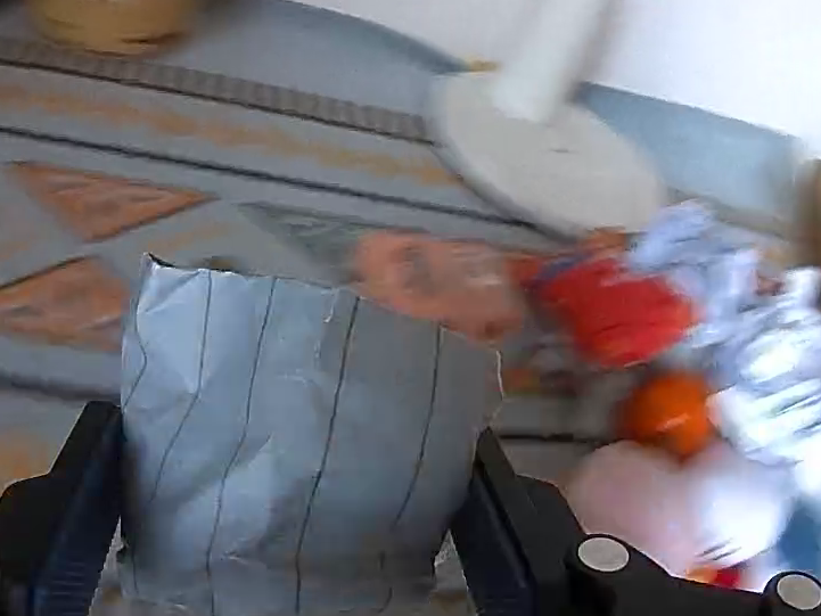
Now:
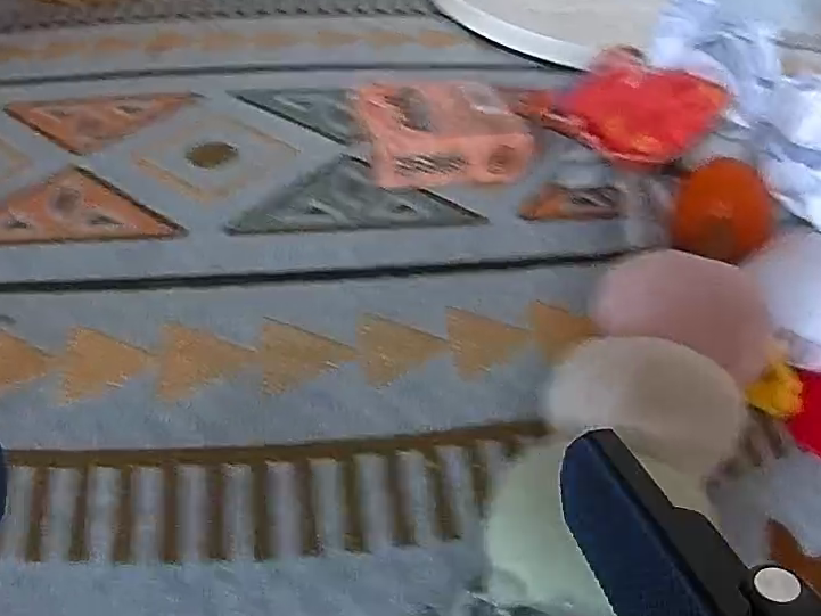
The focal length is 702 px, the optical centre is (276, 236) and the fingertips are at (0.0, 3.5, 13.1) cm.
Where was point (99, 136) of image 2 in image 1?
[110, 224]
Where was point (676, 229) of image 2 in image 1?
[626, 425]
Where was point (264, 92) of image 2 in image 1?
[272, 209]
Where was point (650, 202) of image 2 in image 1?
[607, 395]
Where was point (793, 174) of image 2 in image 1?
[741, 401]
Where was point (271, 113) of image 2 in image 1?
[278, 235]
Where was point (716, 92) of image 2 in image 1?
[690, 311]
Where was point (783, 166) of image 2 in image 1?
[734, 392]
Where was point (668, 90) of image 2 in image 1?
[648, 300]
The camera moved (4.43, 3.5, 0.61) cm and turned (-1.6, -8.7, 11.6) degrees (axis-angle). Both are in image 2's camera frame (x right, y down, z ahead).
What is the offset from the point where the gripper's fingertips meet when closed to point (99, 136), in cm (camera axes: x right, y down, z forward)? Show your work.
Match in image 1: (110, 224)
Lens distortion: small
Without the rotation = (110, 224) rotated by (1.6, 8.7, -11.6) degrees = (218, 227)
Parallax in x = 218 − 99 = 119 px
Pixels from centre = 218 − 276 = -58 px
Depth = (focal length × move right − pixels from centre × move ahead) ÷ parallax = (702 × 4.43 − (-58) × 0.61) ÷ 119 = (3109.86 − (-35.38)) ÷ 119 = 3145.24 ÷ 119 = 26.4 cm
Right of the camera ≈ -6.9 cm
Down from the camera ≈ -3.9 cm
Offset = (right, down, depth) − fingertips = (-6.9, -3.9, 26.4) − (0.0, 3.5, 13.1) = (-6.9, -7.4, 13.3) cm
If I closed now, would that point be between the fingertips? no
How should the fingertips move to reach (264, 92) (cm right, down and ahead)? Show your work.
Match in image 1: (272, 209)
Lens distortion: small
Without the rotation = (272, 209) rotated by (1.6, 8.7, -11.6) degrees = (371, 180)
Parallax in x = 371 − 264 = 107 px
Pixels from centre = 371 − 276 = 95 px
Depth = (focal length × move right − pixels from centre × move ahead) ÷ parallax = (702 × 4.43 − 95 × 0.61) ÷ 107 = (3109.86 − 57.95) ÷ 107 = 3051.91 ÷ 107 = 28.5 cm
Right of the camera = (x − centre x) × depth ÷ focal length = (264 − 276) × 28.5 ÷ 702 = -0.5 cm
Down from the camera = (y − centre y) × depth ÷ focal length = (92 − 236) × 28.5 ÷ 702 = -5.8 cm
Offset = (right, down, depth) − fingertips = (-0.5, -5.8, 28.5) − (0.0, 3.5, 13.1) = (-0.5, -9.3, 15.4) cm
If I closed now, would that point be between the fingertips? no
